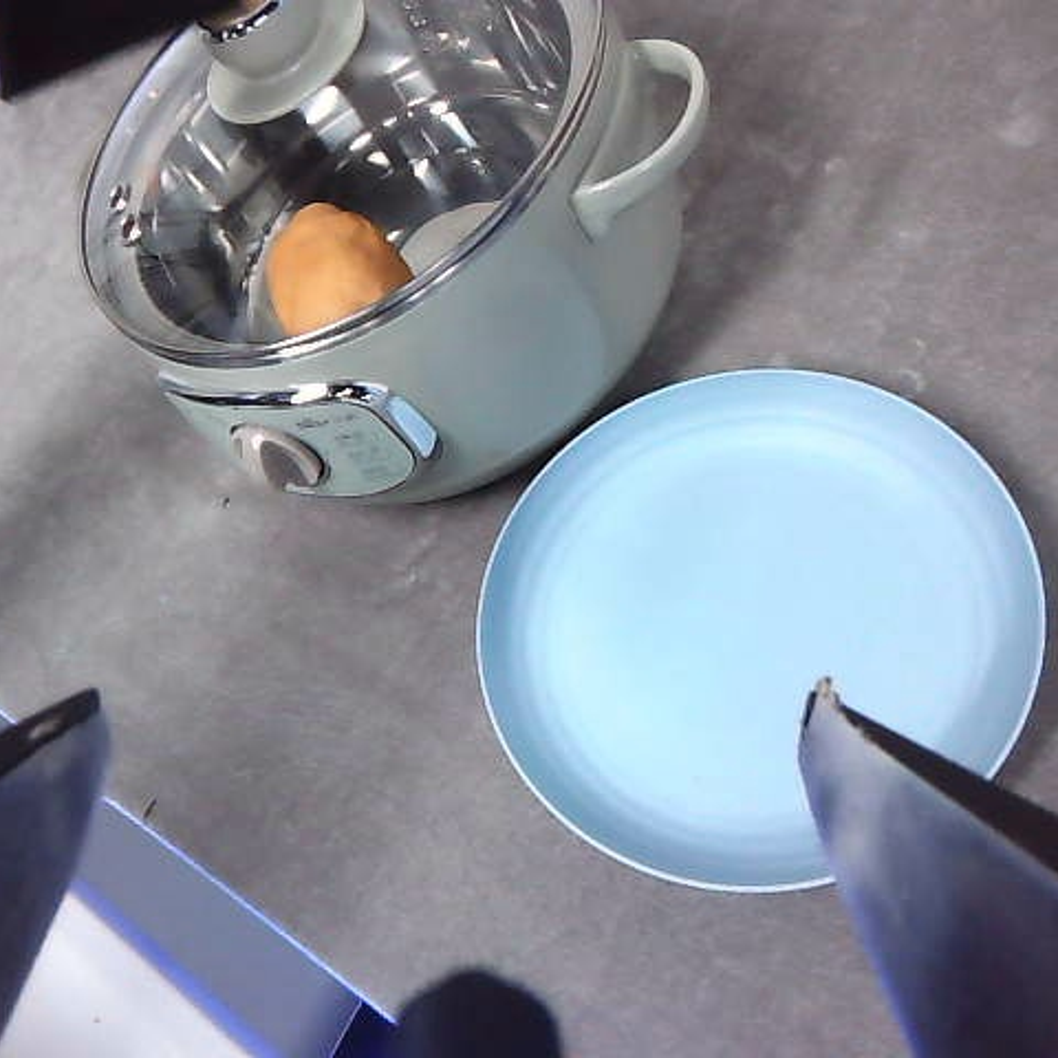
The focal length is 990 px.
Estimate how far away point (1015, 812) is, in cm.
9.9
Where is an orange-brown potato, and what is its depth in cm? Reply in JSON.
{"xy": [336, 263], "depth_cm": 41.1}
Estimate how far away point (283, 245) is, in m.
0.436
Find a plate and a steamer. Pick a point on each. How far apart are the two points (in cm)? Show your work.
Plate: pixel (761, 620), depth ~ 38.3 cm
Steamer: pixel (486, 355), depth ~ 37.7 cm
Offset in the image plane ~ 14.7 cm
Depth offset = 38.3 - 37.7 = 0.6 cm
Distance = sqrt(offset in the image plane**2 + depth offset**2) = sqrt(14.7**2 + 0.6**2) = 14.7 cm
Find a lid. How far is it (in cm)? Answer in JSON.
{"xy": [400, 133], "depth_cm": 51.4}
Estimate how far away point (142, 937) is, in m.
0.471
